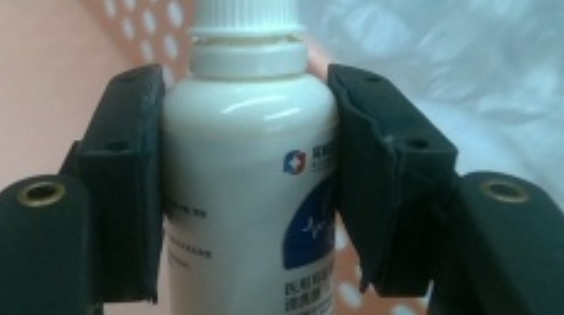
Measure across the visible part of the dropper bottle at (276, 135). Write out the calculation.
Real span ≈ 3.0 cm
Opposite edges: (166, 135), (336, 135)
Apparent span = 336 - 166 = 170 px
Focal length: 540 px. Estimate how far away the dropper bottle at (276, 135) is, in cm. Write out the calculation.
Depth = focal length · real span / apparent span = 540 · 3.0 / 170 = 9.5 cm
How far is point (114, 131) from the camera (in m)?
0.08
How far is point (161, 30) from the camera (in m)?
0.20
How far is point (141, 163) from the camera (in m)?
0.08
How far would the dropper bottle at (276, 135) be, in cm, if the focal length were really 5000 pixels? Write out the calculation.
Depth = focal length · real span / apparent span = 5000 · 3.0 / 170 = 88.2 cm
